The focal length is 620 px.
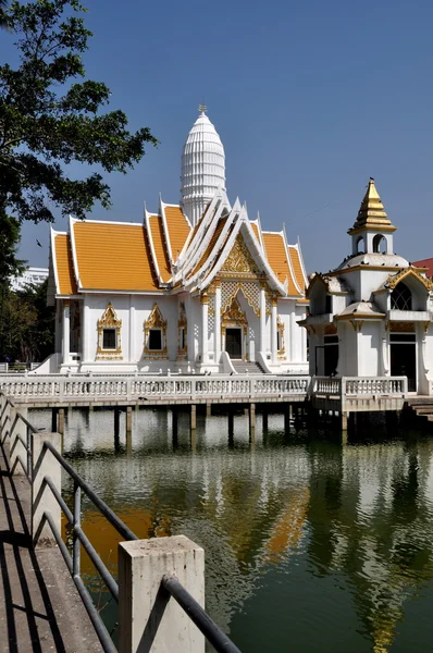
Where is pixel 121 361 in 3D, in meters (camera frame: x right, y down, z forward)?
(-4.85, 1.80, 31.42)

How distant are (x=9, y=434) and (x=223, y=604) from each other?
477 cm

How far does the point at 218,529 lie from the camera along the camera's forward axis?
419 inches

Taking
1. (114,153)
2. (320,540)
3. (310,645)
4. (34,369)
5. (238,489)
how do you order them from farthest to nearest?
(34,369)
(114,153)
(238,489)
(320,540)
(310,645)

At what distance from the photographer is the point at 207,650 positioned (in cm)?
666

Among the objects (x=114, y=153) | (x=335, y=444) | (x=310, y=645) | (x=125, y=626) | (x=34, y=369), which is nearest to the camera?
(x=125, y=626)

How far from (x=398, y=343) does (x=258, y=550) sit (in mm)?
15024

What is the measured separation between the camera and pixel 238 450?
18.8 m

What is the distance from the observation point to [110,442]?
66.2 ft

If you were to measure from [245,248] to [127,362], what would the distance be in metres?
8.33

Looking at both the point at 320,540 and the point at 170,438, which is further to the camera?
the point at 170,438

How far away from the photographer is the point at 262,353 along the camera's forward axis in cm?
3092

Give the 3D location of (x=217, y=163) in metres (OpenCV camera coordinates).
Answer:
(0.04, -11.12, 42.12)

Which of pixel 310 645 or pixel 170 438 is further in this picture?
pixel 170 438

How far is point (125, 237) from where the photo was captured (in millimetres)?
33875

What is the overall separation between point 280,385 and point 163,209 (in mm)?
16634

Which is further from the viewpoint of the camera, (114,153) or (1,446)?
(114,153)

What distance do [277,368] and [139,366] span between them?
23.2 ft

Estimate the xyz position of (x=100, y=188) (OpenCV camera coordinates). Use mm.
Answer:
(-3184, -3782, 16938)

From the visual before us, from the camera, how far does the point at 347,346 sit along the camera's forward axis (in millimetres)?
23000

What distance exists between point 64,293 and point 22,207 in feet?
47.0

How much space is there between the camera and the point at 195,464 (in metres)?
16.6

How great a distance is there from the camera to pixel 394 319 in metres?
22.2
